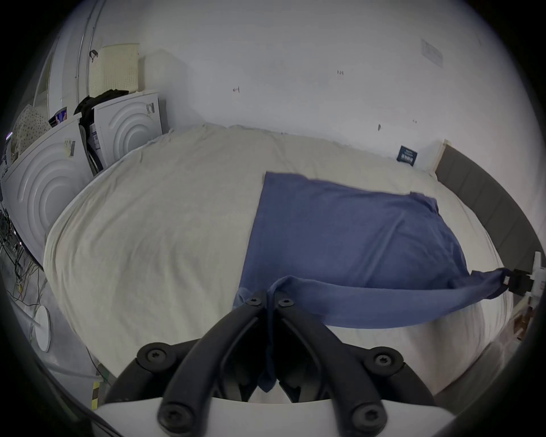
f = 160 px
Question: What is the depth value of the surface at x=185, y=118 (inches)? No need to be exact.
Answer: 39 inches.

Question: How far from the camera would you say the surface at x=157, y=296 is (inches)? No need to be exact.
Answer: 7 inches.

Question: Please estimate how far the surface at x=185, y=118 lies from the surface at x=327, y=187. Answer in inches. No need to be exact.
Answer: 49 inches.

Question: Quick one: depth of the surface at x=253, y=175 (inches)? No need to be exact.
Answer: 17 inches.

